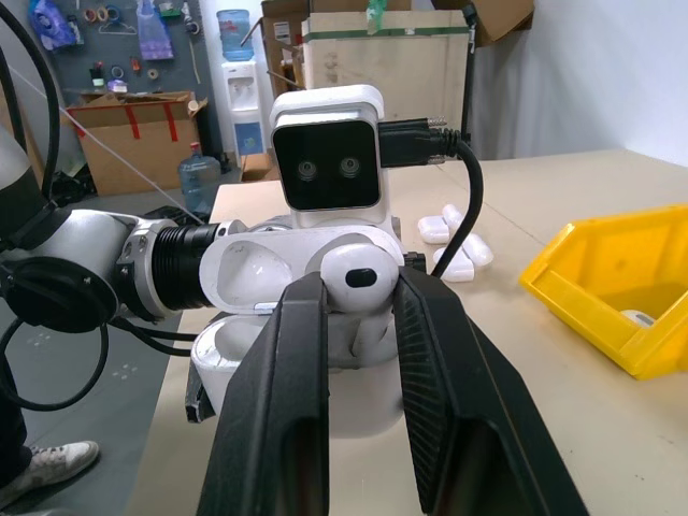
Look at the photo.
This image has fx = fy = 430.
Operator: Which is closer to the camera if you compare the open white case at pixel x=249, y=273 and the point at x=256, y=371?
Robot: point at x=256, y=371
Operator: Which has the larger distance to the camera, the point at x=549, y=256 or the earbud at pixel x=357, y=277?
Robot: point at x=549, y=256
Operator: Which is at less depth: the point at x=641, y=329 or the point at x=291, y=310?
Robot: point at x=291, y=310
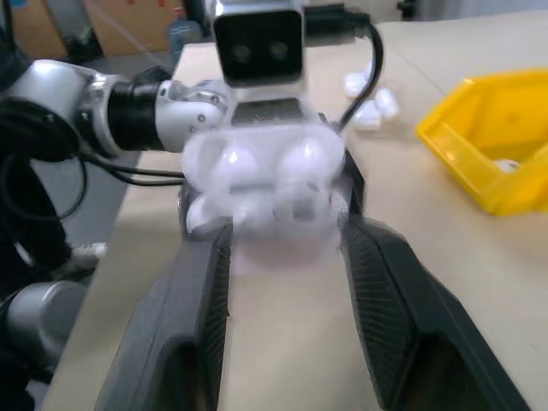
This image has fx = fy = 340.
Operator: Which is closer to the camera if you compare the point at x=301, y=130 and the point at x=169, y=111?
Robot: point at x=301, y=130
Operator: Which has the larger distance to the camera, the point at x=298, y=50 or the point at x=193, y=116?
Robot: point at x=193, y=116
Operator: Which is at less depth: the case at pixel x=265, y=193 or the point at x=68, y=269?
Robot: case at pixel x=265, y=193
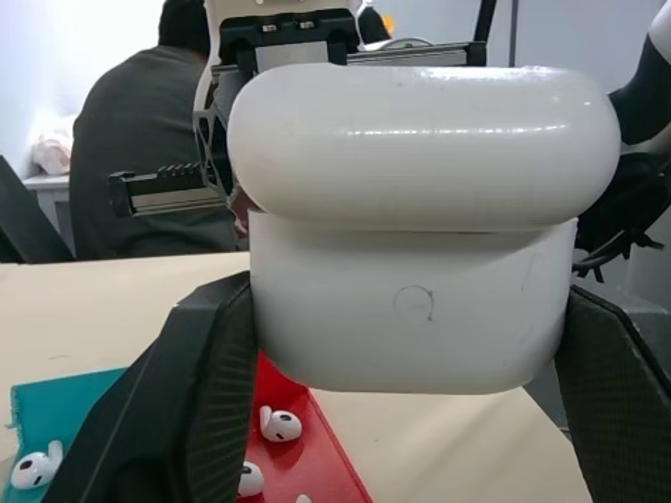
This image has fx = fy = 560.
Operator: Which is closer to the camera if you compare the teal tray at pixel x=39, y=409 and the point at x=651, y=378?
Robot: point at x=651, y=378
Operator: Which has the larger distance to the camera, the point at x=267, y=417 or the point at x=216, y=355?
Robot: point at x=267, y=417
Operator: Which is at less depth: the point at x=526, y=186 or the point at x=259, y=41?
Robot: point at x=526, y=186
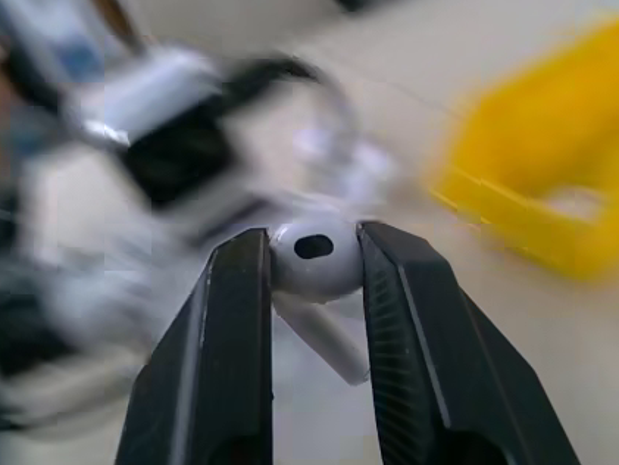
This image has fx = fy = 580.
Operator: Which is closer to the camera if you compare the point at x=58, y=299 and the tiny glossy white earbud at pixel x=316, y=261?
Robot: tiny glossy white earbud at pixel x=316, y=261
Operator: Which has the larger distance to the camera, the point at x=21, y=390 or the point at x=385, y=175?
Robot: point at x=385, y=175
Operator: Which is at less depth: the point at x=119, y=109 or the point at x=571, y=462?
Robot: point at x=571, y=462
